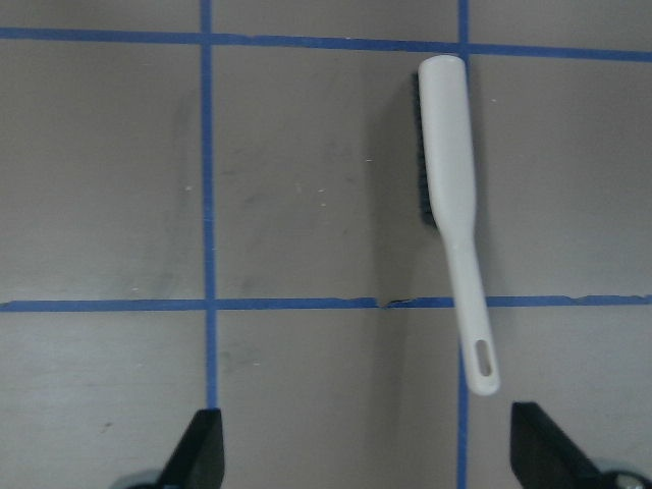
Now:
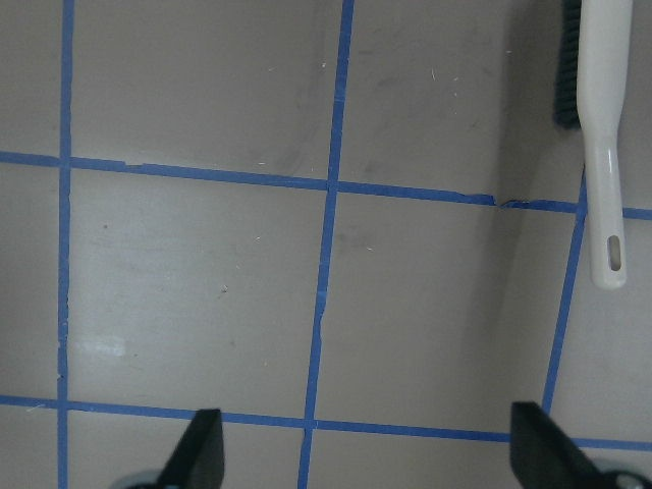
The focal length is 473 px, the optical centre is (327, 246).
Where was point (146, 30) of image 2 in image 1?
[5, 170]
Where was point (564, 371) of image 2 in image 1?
[472, 467]
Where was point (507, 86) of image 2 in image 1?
[373, 191]
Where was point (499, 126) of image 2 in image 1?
[371, 231]
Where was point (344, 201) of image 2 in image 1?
[225, 318]
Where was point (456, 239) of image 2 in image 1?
[343, 345]
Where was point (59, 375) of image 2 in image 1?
out of view
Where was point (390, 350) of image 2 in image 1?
[290, 467]
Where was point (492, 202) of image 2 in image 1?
[374, 304]
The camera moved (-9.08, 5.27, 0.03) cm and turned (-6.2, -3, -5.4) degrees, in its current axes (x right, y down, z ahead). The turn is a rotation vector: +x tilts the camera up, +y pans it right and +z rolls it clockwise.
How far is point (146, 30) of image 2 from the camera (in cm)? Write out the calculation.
In image 1: (5, 170)
Lens distortion: small
Corrected for the turn = (5, 170) rotated by (6.2, 3, 5.4) degrees = (43, 91)
Shift in x = 43 - 146 = -103 px
Pixels from centre = 43 - 327 = -284 px
Depth = (focal length · move right - pixels from centre · move ahead) / shift = (473 · (-9.08) - (-284) · 0.03) / (-103) = (-4294.84 - (-8.52)) / (-103) = -4286.32 / (-103) = 41.6 cm
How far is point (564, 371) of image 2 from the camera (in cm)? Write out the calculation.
In image 1: (472, 467)
Lens distortion: small
Corrected for the turn = (472, 467) rotated by (6.2, 3, 5.4) degrees = (474, 424)
Shift in x = 474 - 564 = -90 px
Pixels from centre = 474 - 327 = 147 px
Depth = (focal length · move right - pixels from centre · move ahead) / shift = (473 · (-9.08) - 147 · 0.03) / (-90) = (-4294.84 - 4.41) / (-90) = -4299.25 / (-90) = 47.8 cm
